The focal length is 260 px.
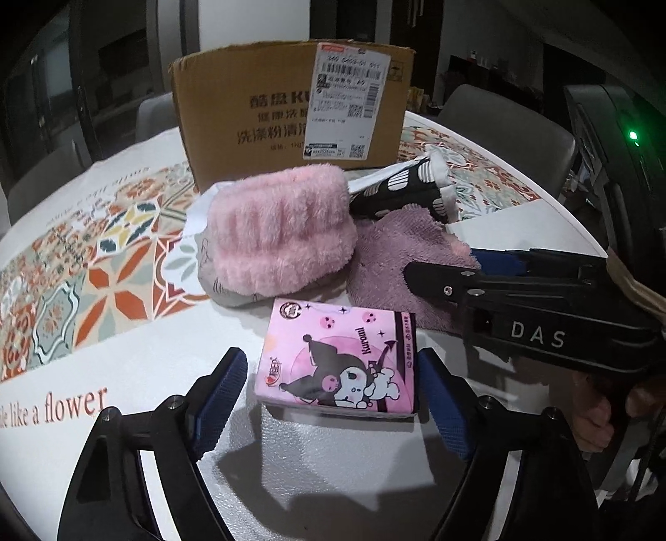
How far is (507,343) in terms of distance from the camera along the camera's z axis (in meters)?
0.069

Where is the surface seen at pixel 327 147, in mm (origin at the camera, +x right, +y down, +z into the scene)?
(-3, -139, 238)

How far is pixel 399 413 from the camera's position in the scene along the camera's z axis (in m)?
0.095

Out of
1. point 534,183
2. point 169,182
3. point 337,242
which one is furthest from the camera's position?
point 534,183

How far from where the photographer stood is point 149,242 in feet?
0.629

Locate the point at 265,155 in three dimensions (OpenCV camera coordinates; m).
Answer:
(-0.063, -0.126, 0.224)

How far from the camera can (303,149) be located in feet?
0.763

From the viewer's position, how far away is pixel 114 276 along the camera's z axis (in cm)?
16.5

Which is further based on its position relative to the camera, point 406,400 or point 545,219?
point 545,219

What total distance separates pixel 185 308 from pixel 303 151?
18.5 cm

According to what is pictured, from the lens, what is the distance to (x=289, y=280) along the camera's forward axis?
0.381ft

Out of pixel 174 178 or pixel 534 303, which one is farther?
pixel 174 178

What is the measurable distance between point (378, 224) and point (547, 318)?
0.403ft

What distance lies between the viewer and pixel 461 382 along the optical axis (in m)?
0.083

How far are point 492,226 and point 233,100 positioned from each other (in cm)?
27.5

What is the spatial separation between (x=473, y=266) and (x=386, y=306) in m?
0.065

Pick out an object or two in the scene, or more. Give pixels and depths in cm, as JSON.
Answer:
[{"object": "pink tissue pack", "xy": [339, 357], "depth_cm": 10.7}]

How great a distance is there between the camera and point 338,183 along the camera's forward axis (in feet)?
0.386
